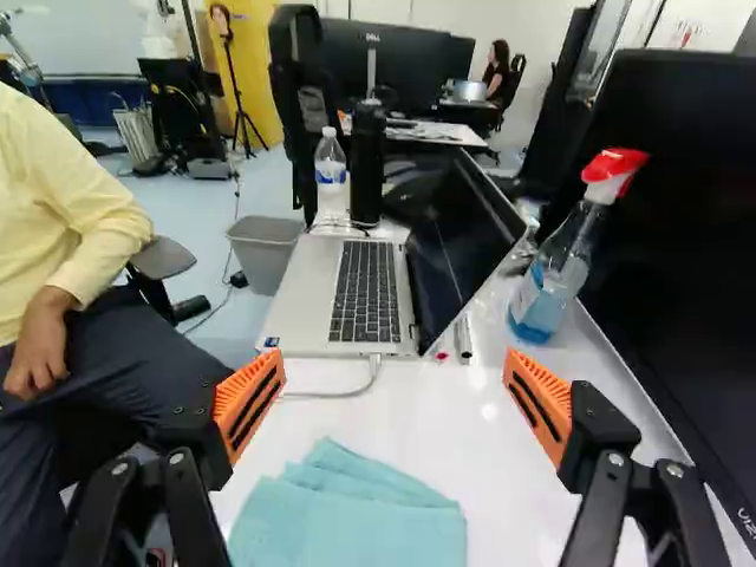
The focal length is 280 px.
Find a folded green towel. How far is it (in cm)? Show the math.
Location: (354, 526)
Endpoints: (245, 502), (456, 502)
Size in pixels = 456 - 245 = 211 px
Actual size ≈ 18.9 cm
Distance = focal length * actual size / size in pixels = 280 * 18.9 / 211 = 25.1 cm
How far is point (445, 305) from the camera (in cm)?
37.8
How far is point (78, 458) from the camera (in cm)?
51.6
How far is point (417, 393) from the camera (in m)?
0.359
